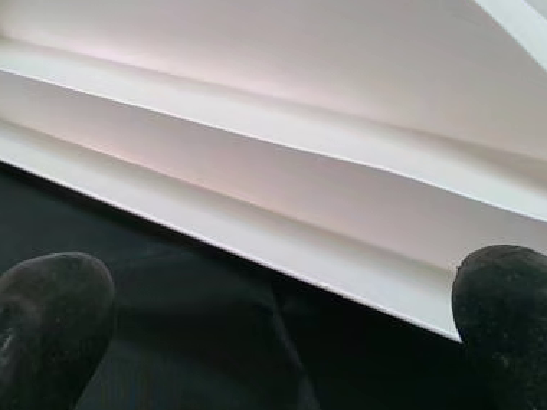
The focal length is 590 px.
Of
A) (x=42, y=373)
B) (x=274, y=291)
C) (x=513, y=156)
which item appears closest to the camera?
(x=42, y=373)

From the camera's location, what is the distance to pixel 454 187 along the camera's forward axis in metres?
0.17

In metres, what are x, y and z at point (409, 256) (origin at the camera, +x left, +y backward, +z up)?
(-0.046, -0.201, -0.018)

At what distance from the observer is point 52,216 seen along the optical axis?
0.29 meters

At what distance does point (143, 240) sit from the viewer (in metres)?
0.27

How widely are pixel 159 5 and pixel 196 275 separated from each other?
0.11 m

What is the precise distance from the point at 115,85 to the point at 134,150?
3.0cm

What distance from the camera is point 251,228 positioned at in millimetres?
234

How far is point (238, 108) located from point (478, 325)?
0.14 m

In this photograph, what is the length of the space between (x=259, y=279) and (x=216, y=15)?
10.6cm

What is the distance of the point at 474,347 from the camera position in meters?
0.10

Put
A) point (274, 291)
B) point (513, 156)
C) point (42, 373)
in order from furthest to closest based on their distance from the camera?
point (274, 291)
point (513, 156)
point (42, 373)

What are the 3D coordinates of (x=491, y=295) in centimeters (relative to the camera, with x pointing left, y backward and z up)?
(-3.2, -8.9, -1.4)

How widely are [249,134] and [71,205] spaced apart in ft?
0.44

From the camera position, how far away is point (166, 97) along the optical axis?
233 millimetres

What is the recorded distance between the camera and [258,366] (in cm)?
19.8

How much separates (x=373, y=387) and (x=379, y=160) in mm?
74

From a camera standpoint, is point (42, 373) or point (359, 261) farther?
point (359, 261)

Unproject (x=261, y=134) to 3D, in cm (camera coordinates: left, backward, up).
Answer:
(0.4, -20.8, 2.5)

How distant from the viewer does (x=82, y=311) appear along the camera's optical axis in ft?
0.27

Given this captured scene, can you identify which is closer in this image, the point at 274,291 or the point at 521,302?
the point at 521,302

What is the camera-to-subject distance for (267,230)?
0.759 ft
